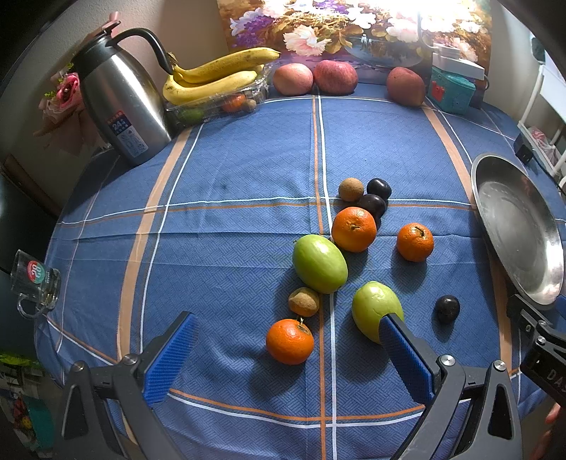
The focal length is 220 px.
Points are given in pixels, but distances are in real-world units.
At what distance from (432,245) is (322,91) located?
33.1 centimetres

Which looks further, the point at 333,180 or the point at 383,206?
the point at 333,180

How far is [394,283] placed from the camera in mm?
178

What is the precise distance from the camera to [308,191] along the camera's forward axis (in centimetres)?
22.8

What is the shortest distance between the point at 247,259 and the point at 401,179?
0.195 meters

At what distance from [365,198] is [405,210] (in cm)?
5.3

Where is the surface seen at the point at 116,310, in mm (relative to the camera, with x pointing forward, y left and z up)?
(201, 212, -77)

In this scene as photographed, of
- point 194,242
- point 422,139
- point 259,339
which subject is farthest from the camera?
point 422,139

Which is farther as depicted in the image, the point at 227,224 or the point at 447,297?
the point at 227,224

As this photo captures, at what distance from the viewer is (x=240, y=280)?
0.198 meters

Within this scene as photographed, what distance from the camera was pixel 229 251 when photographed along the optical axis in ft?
0.693

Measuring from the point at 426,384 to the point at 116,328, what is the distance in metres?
0.296

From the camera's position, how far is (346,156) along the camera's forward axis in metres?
0.243

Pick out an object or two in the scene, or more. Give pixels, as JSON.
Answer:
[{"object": "steel kettle", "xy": [122, 101]}, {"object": "glass mug", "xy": [34, 280]}]

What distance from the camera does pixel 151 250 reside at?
22.6cm

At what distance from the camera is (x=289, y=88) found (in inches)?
11.91

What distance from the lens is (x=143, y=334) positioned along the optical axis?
0.609 feet

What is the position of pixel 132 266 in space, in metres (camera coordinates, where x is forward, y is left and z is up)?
(0.222, 0.193, -0.022)
